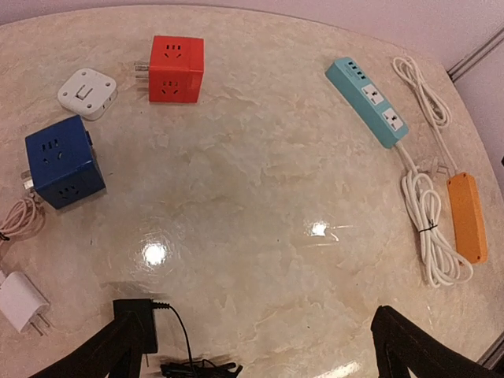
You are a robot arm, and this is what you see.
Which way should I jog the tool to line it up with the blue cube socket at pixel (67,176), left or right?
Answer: Left.
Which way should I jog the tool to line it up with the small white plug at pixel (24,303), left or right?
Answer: Left.
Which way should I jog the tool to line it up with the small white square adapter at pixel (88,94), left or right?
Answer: Left.
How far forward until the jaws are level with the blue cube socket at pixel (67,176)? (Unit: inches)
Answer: 4.7 in.
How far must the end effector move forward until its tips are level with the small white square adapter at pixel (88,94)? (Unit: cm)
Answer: 22.7 cm.
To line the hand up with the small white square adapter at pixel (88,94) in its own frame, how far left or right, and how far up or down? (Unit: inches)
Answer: 7.4 in left, then 2.7 in up.
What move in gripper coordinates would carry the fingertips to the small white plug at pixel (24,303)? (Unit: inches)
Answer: 7.9 in left, then 3.1 in down, then 1.9 in forward.
